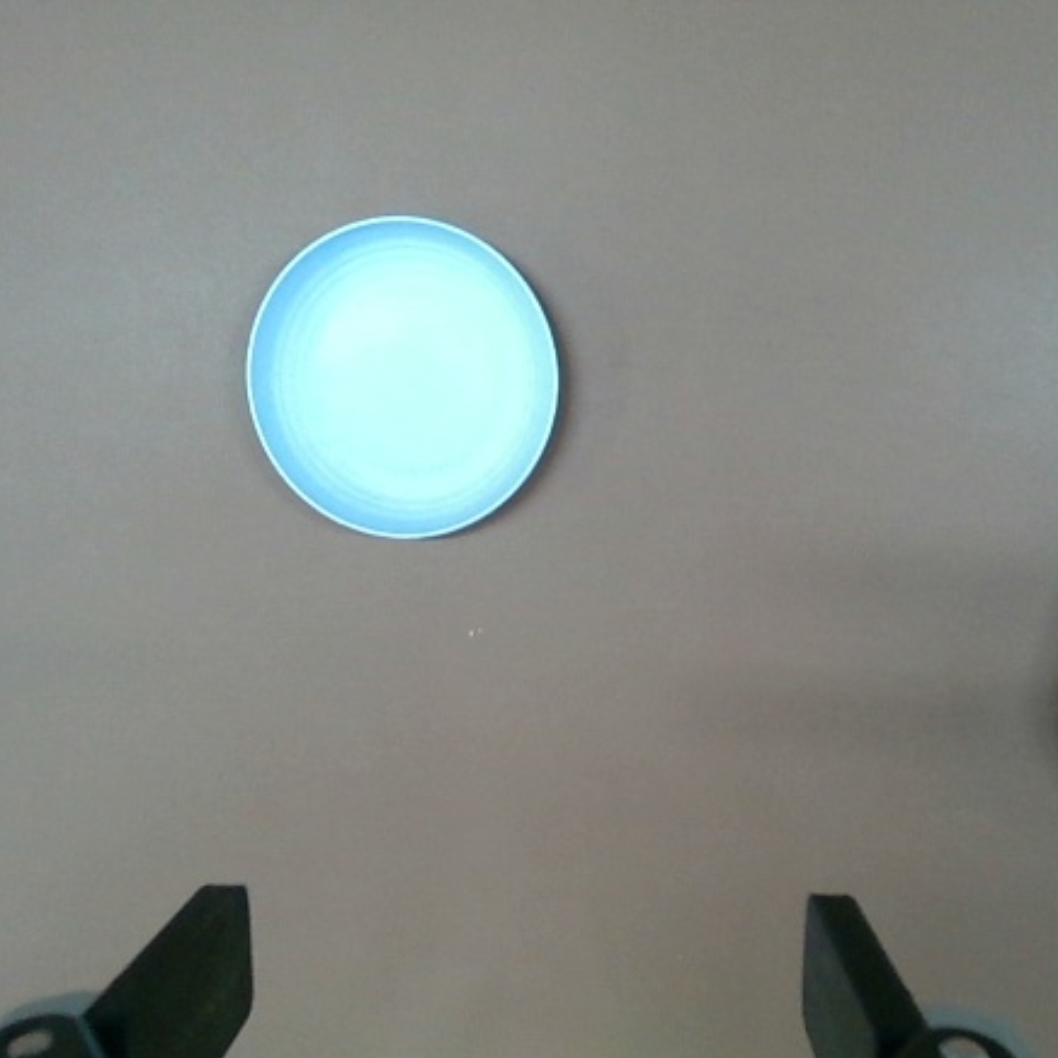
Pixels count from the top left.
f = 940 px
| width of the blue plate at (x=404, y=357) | 8 inches. |
